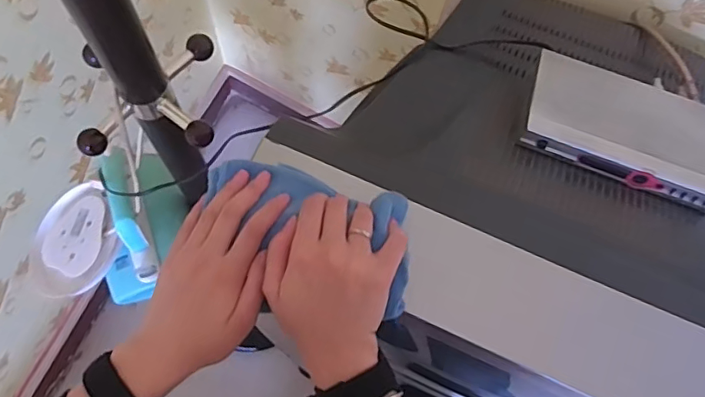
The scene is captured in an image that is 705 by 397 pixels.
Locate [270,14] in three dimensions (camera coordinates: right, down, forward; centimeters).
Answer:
(-18.2, -40.6, 115.9)

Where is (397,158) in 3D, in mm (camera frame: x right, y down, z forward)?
(43, -39, 515)

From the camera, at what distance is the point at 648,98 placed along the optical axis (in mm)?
543

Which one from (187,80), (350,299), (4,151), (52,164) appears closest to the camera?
(350,299)

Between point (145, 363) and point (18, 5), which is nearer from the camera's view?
point (145, 363)

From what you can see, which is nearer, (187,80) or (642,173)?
(642,173)

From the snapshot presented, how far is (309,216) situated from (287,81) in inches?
41.73

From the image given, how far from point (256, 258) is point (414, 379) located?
514 millimetres

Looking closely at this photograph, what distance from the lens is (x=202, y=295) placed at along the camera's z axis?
39.5 cm

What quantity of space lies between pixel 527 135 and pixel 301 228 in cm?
26.1

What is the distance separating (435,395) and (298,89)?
34.25 inches

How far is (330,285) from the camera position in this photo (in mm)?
373

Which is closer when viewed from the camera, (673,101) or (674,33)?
(673,101)

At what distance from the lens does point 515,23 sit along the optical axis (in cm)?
66.4

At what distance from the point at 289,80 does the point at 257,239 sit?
3.398 feet

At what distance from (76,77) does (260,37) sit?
458mm

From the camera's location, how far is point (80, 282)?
0.708 metres

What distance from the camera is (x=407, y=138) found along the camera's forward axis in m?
0.526

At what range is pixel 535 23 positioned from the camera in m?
0.670

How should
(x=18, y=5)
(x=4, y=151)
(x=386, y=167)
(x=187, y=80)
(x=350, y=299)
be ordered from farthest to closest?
(x=187, y=80) > (x=4, y=151) > (x=18, y=5) > (x=386, y=167) > (x=350, y=299)

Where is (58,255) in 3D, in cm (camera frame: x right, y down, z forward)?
(-40.4, 7.7, 72.4)

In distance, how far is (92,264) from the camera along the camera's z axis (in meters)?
0.708

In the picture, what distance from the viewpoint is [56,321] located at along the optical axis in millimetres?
1177
